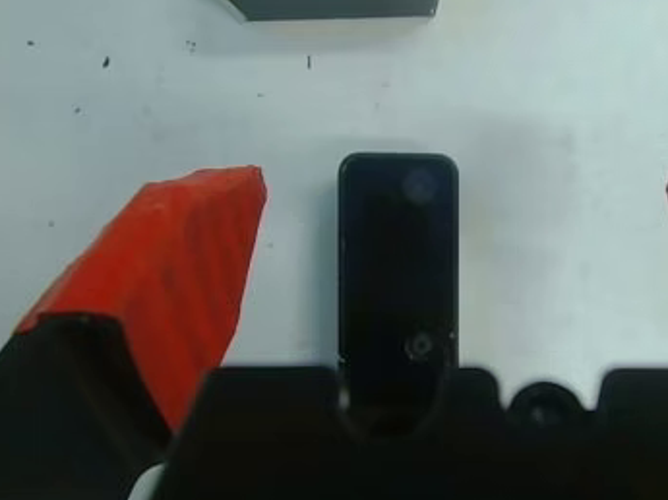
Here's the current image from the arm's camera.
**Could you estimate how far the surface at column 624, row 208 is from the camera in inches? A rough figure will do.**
I'd estimate 6in.

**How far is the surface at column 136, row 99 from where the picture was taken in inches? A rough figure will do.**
I'd say 6in.

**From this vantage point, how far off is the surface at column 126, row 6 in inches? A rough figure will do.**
It's roughly 6in from the lens.

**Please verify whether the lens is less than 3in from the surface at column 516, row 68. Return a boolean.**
False

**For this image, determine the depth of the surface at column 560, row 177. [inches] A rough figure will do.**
Roughly 6in from the viewpoint.

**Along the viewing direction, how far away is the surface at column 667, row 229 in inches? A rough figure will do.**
Depth: 6in.

